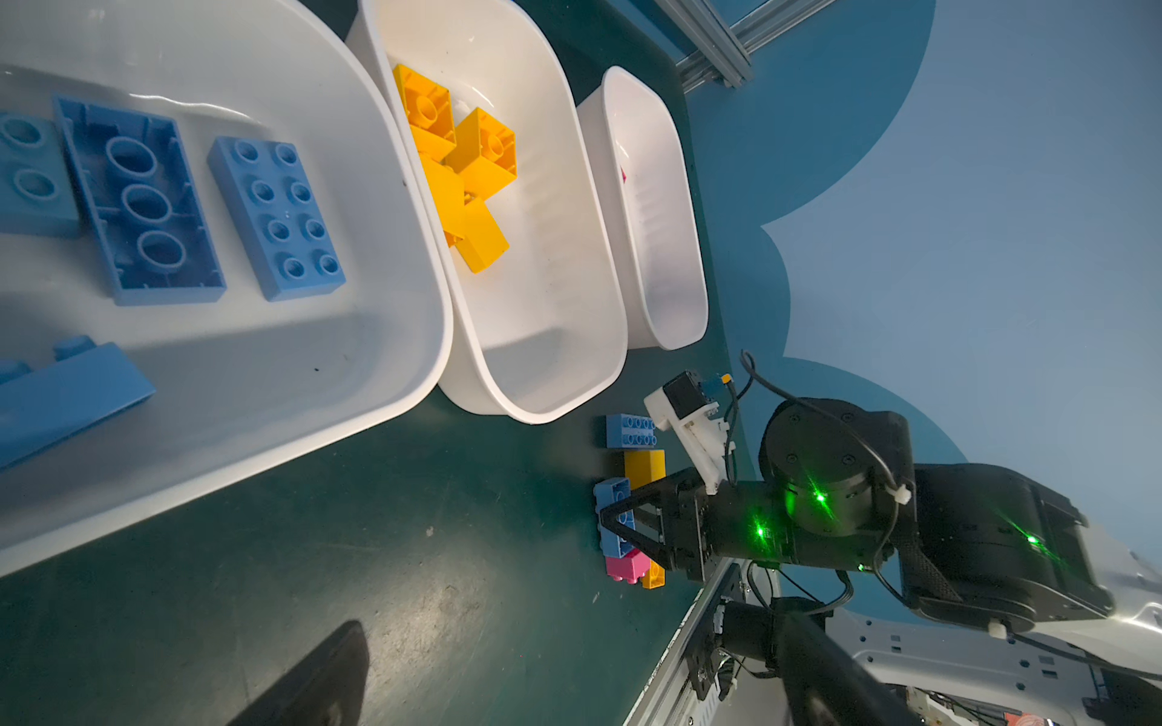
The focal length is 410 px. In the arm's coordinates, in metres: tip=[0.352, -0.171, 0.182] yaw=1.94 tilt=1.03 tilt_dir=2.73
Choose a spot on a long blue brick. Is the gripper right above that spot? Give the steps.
Long blue brick: pixel (103, 391)
Spot straight below the gripper: (306, 547)
Offset right in the picture ≈ -0.077 m
Offset up in the picture ≈ 0.060 m
Picture right, in the arm's axes = (cos(yaw), sin(yaw)) = (cos(1.94), sin(1.94)) = (-0.361, 0.933)
Picture up, in the arm's axes = (-sin(yaw), cos(yaw)) = (-0.933, -0.361)
Move = offset right × picture right + offset up × picture up = -0.077 × (-0.361, 0.933) + 0.060 × (-0.933, -0.361) = (-0.028, -0.094) m
New position = tip + move = (0.352, -0.171) + (-0.028, -0.094) = (0.324, -0.265) m
Distance to move = √((-0.028)² + (-0.094)²) = 0.098 m
Lined up (within 0.02 m)? 0.098 ≥ 0.02, so no
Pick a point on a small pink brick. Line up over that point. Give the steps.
Small pink brick: pixel (627, 568)
Spot straight below the gripper: (306, 547)
Offset right in the picture ≈ 0.259 m
Offset up in the picture ≈ -0.048 m
Picture right, in the arm's axes = (cos(yaw), sin(yaw)) = (cos(1.94), sin(1.94)) = (-0.361, 0.933)
Picture up, in the arm's axes = (-sin(yaw), cos(yaw)) = (-0.933, -0.361)
Move = offset right × picture right + offset up × picture up = 0.259 × (-0.361, 0.933) + (-0.048) × (-0.933, -0.361) = (-0.049, 0.259) m
New position = tip + move = (0.352, -0.171) + (-0.049, 0.259) = (0.303, 0.088) m
Distance to move = √((-0.049)² + 0.259²) = 0.264 m
Lined up to begin with (within 0.02 m)? 0.264 ≥ 0.02, so no
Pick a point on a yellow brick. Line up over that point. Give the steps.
Yellow brick: pixel (482, 157)
Spot straight below the gripper: (306, 547)
Offset right in the picture ≈ 0.057 m
Offset up in the picture ≈ 0.214 m
Picture right, in the arm's axes = (cos(yaw), sin(yaw)) = (cos(1.94), sin(1.94)) = (-0.361, 0.933)
Picture up, in the arm's axes = (-sin(yaw), cos(yaw)) = (-0.933, -0.361)
Move = offset right × picture right + offset up × picture up = 0.057 × (-0.361, 0.933) + 0.214 × (-0.933, -0.361) = (-0.220, -0.024) m
New position = tip + move = (0.352, -0.171) + (-0.220, -0.024) = (0.132, -0.195) m
Distance to move = √((-0.220)² + (-0.024)²) = 0.221 m
Lined up to begin with (within 0.02 m)? 0.221 ≥ 0.02, so no
